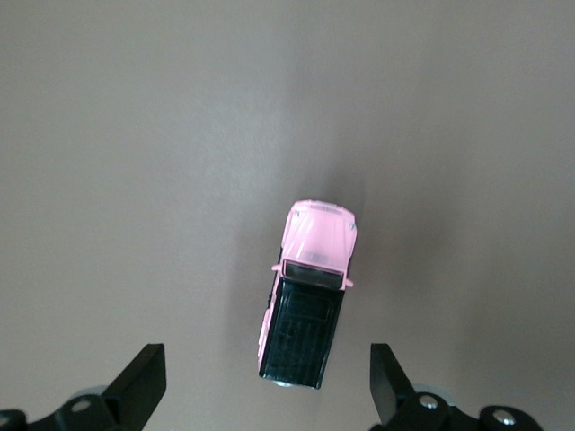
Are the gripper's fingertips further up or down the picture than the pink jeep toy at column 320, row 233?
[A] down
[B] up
A
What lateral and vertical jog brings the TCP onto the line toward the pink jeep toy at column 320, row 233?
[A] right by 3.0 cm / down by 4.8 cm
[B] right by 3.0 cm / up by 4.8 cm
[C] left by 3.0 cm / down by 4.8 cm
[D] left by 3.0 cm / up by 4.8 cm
B
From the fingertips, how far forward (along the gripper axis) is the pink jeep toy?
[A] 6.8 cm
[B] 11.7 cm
A
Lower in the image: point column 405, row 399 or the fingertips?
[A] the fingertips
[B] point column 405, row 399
B
